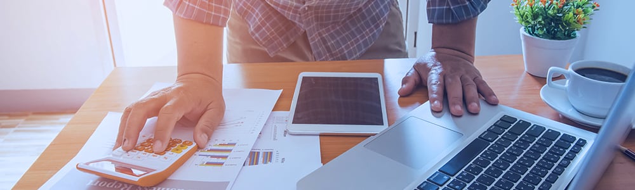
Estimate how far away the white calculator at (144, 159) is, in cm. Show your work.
Edge pixels: (95, 175), (195, 143)
Real size ≈ 12.6 cm
Apparent size = √((195 - 95)² + (175 - 143)²) = 105 px
Focal length ≈ 410 px
Depth = focal length × real size / apparent size = 410 × 12.6 / 105 = 49.2 cm
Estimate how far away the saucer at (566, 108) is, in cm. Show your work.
Edge pixels: (552, 81), (598, 128)
Real size ≈ 9.9 cm
Apparent size = √((598 - 552)² + (128 - 81)²) = 66 px
Depth = focal length × real size / apparent size = 410 × 9.9 / 66 = 61.5 cm
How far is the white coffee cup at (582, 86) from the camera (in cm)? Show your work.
Edge pixels: (546, 84), (625, 83)
Real size ≈ 11.2 cm
Apparent size = √((625 - 546)² + (84 - 83)²) = 79 px
Depth = focal length × real size / apparent size = 410 × 11.2 / 79 = 58.1 cm
